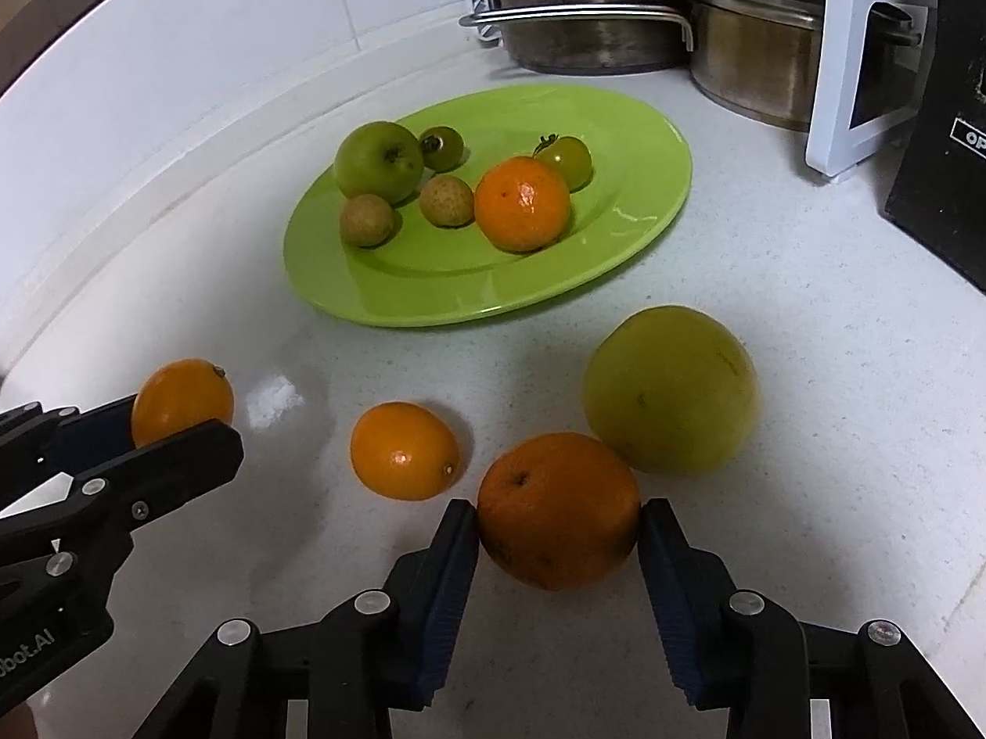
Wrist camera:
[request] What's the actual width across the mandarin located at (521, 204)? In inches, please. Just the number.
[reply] 1.6
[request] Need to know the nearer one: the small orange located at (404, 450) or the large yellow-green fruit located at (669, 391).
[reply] large yellow-green fruit
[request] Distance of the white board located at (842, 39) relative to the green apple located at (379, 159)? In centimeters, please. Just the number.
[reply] 23.3
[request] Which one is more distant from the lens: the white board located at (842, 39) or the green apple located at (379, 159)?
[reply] green apple
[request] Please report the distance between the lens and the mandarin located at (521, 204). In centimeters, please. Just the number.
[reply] 18.5
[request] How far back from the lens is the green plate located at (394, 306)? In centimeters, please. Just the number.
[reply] 18.4
